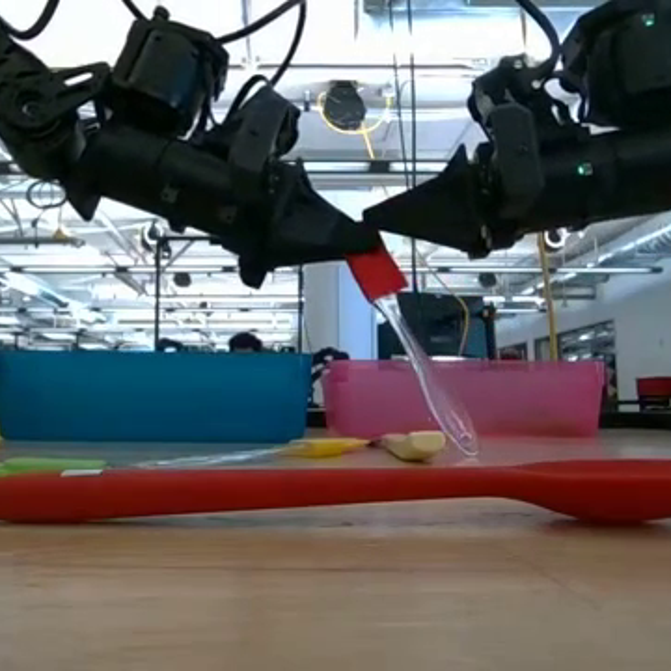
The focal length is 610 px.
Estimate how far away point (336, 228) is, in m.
0.407
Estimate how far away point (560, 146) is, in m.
0.378
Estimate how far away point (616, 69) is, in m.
0.378
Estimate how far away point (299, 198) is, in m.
0.408
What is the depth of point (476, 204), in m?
0.373
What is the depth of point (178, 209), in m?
0.414
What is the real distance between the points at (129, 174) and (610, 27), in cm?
32.1
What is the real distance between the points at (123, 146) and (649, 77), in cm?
33.2
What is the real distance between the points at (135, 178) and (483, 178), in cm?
22.6
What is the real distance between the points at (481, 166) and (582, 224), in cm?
8.5
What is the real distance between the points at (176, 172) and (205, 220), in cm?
3.7
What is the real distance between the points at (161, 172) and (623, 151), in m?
0.289
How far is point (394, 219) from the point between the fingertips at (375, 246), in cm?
2.3
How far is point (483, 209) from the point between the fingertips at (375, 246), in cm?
7.6
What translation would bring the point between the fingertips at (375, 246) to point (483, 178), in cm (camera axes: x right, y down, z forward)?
5.9, -3.5, -4.6
